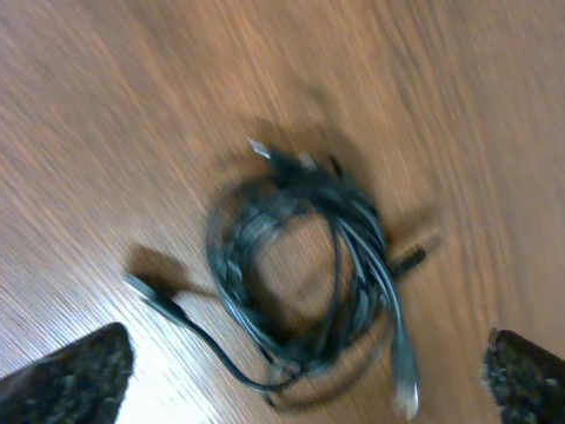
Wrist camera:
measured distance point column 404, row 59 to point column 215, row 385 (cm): 19.8
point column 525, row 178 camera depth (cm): 23.2
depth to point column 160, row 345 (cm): 19.5
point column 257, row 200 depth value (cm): 17.9
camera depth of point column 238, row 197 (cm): 18.3
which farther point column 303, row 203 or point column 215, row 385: point column 215, row 385
